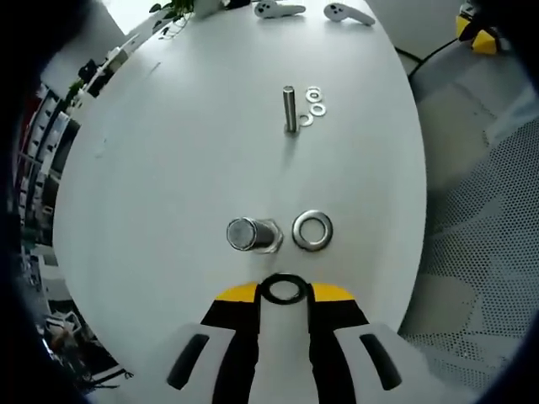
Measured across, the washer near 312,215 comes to 4 cm.
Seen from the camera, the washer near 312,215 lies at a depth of 16 cm.
